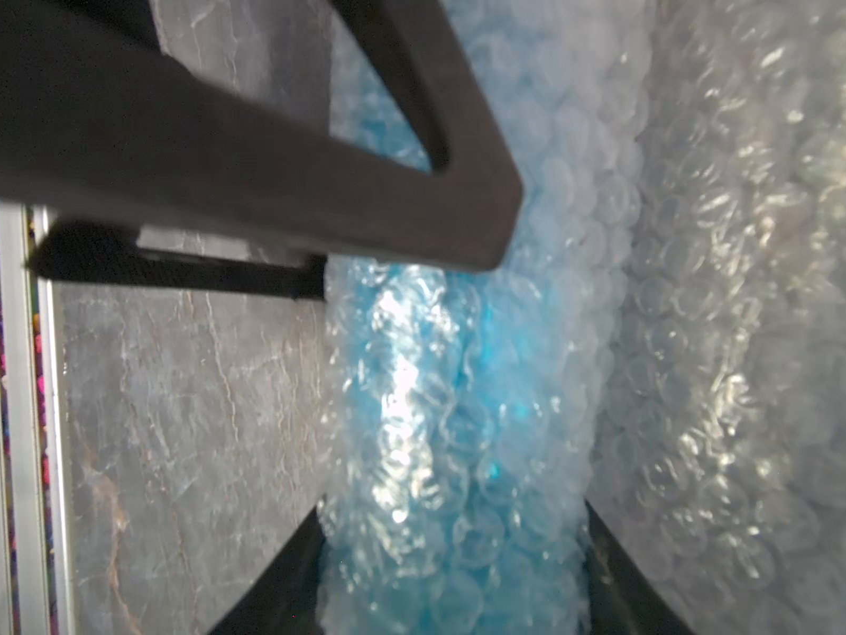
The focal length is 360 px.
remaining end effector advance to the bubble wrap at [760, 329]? 0.019 meters.
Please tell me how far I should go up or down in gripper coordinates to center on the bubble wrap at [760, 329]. Up by 0.042 meters.
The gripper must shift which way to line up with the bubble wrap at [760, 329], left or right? Right.
